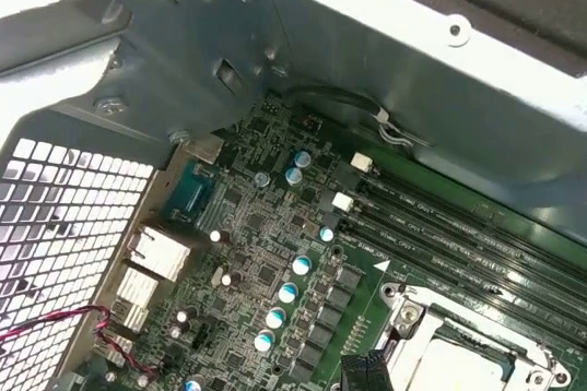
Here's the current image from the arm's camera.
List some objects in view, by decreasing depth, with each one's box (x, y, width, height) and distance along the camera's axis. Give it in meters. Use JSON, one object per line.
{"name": "blue capacitor", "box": [293, 150, 19, 19], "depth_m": 0.208}
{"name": "blue capacitor", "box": [285, 167, 18, 19], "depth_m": 0.207}
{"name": "blue capacitor", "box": [266, 307, 20, 23], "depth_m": 0.207}
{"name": "blue capacitor", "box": [292, 256, 20, 20], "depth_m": 0.207}
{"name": "blue capacitor", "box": [254, 331, 20, 22], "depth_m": 0.207}
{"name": "blue capacitor", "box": [278, 283, 20, 21], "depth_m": 0.206}
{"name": "blue capacitor", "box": [319, 227, 15, 15], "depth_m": 0.206}
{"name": "black cable", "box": [282, 85, 99, 31], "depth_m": 0.156}

